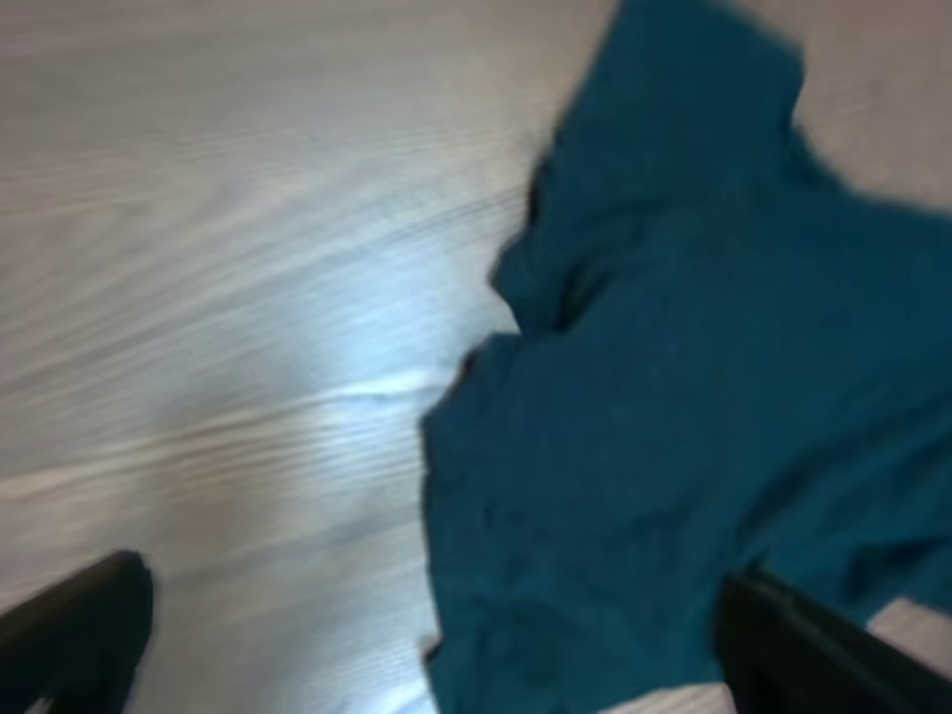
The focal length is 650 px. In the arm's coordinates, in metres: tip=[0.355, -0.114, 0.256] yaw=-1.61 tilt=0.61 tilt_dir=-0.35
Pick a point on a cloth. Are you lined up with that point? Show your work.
Cloth: at (768, 397)
Where the gripper would land, going straight down: (333, 475)
Offset right in the picture: about 0.272 m
Offset up in the picture: about 0.049 m
Picture right, in the arm's axes = (cos(yaw), sin(yaw)) = (cos(-1.61), sin(-1.61)) = (-0.039, -0.999)
Picture up, in the arm's axes = (-sin(yaw), cos(yaw)) = (0.999, -0.039)
Move = offset right * picture right + offset up * picture up = 0.272 * (-0.039, -0.999) + 0.049 * (0.999, -0.039) = (0.038, -0.274) m
New position = tip + move = (0.355, -0.114) + (0.038, -0.274) = (0.393, -0.388) m
Length of the move = sqrt(0.038^2 + (-0.274)^2) = 0.277 m
Lined up (within 0.02 m)? 0.277 >= 0.02, so no
